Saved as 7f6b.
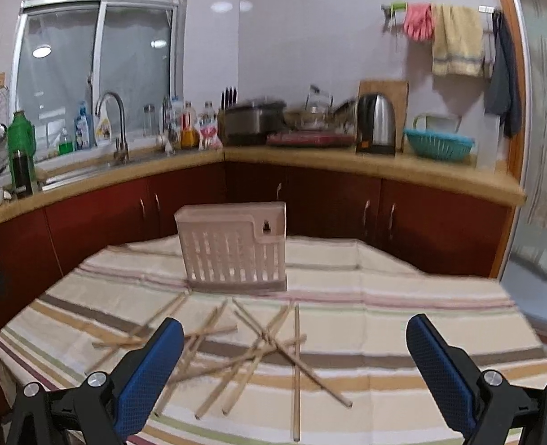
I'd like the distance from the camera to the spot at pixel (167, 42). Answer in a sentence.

The spot at pixel (167, 42) is at a depth of 152 centimetres.

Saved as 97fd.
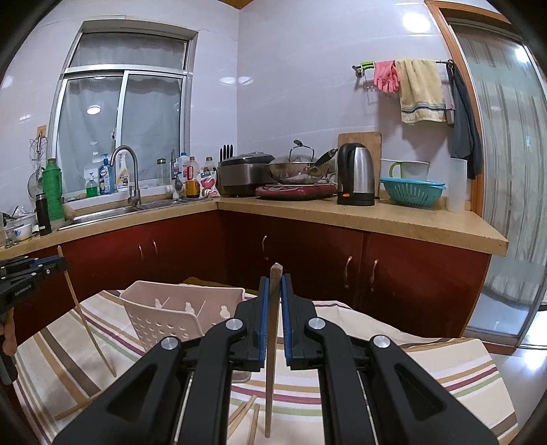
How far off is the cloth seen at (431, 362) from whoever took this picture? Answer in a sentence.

The cloth seen at (431, 362) has a depth from the camera of 24 centimetres.

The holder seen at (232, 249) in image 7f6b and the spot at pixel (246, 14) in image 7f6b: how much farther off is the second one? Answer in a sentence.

Taking the holder seen at (232, 249) in image 7f6b as the reference, the spot at pixel (246, 14) in image 7f6b is farther away by 114 centimetres.

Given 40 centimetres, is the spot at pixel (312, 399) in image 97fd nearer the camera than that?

yes

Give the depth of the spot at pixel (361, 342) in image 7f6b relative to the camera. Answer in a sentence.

The distance between the lens and the spot at pixel (361, 342) in image 7f6b is 35 centimetres.

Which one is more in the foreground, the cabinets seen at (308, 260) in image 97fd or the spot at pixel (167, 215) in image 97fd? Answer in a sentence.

Of the cabinets seen at (308, 260) in image 97fd and the spot at pixel (167, 215) in image 97fd, the lower depth value goes to the cabinets seen at (308, 260) in image 97fd.

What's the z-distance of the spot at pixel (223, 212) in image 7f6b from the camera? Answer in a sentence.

The distance between the camera and the spot at pixel (223, 212) in image 7f6b comes out to 49 centimetres.

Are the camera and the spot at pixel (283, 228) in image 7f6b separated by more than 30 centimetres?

yes

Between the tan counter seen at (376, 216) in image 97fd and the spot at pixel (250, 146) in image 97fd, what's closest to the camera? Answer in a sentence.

Of the tan counter seen at (376, 216) in image 97fd and the spot at pixel (250, 146) in image 97fd, the shallower in depth is the tan counter seen at (376, 216) in image 97fd.

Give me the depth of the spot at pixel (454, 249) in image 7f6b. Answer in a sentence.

The camera sees the spot at pixel (454, 249) in image 7f6b at a depth of 64 centimetres.

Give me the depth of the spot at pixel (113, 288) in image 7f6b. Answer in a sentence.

The depth of the spot at pixel (113, 288) in image 7f6b is 50 centimetres.

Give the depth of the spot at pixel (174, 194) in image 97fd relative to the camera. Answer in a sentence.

The spot at pixel (174, 194) in image 97fd sits 126 centimetres from the camera.

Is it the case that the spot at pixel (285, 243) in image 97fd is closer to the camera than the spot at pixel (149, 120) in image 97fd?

yes

